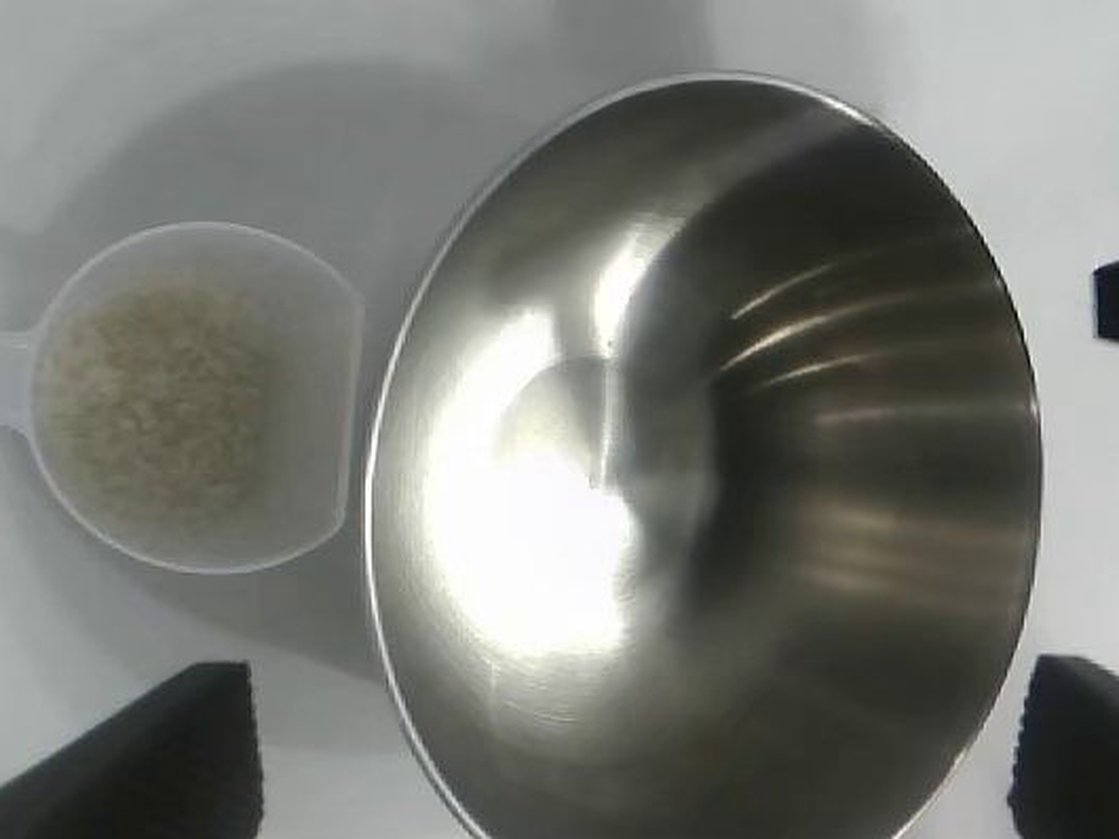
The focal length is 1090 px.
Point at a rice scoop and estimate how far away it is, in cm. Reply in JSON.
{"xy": [199, 394], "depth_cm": 29.2}
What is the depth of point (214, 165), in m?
0.296
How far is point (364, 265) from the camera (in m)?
0.322
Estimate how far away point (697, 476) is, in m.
0.363
